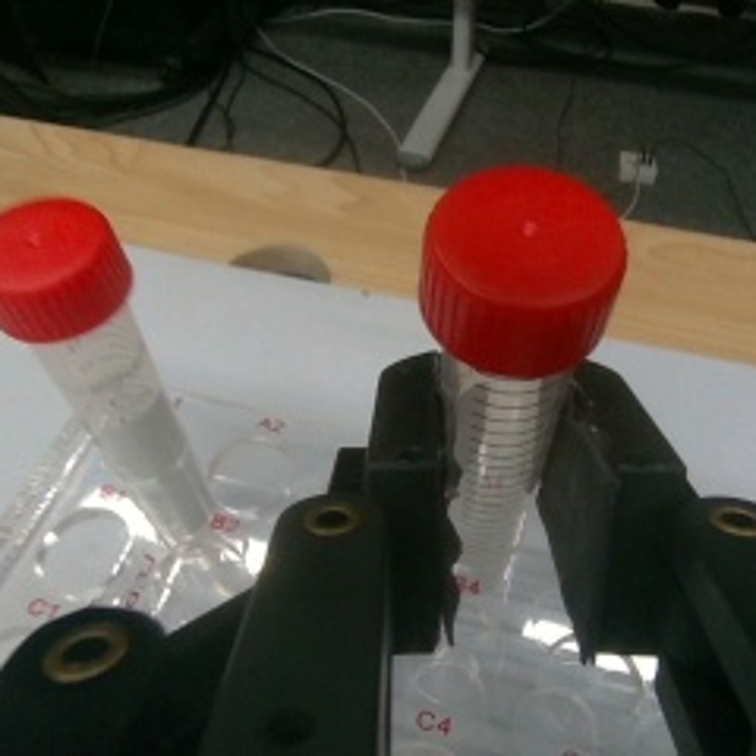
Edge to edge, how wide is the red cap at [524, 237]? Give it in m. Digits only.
0.016
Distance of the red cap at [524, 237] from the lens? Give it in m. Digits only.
0.057
